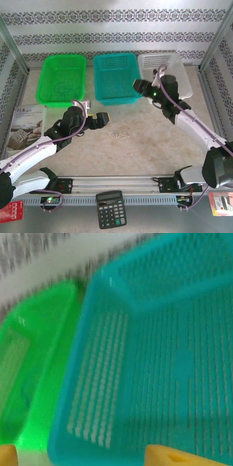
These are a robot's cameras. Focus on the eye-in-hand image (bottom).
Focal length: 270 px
- Let me know the depth of the point at (75, 430). Give it in mm.
- 350 millimetres
- Tell me the distance from the viewpoint to the teal basket at (181, 348). Give it in mm.
- 419 millimetres
- camera to the point at (125, 357) distance pls
Give it in mm.
- 461 millimetres
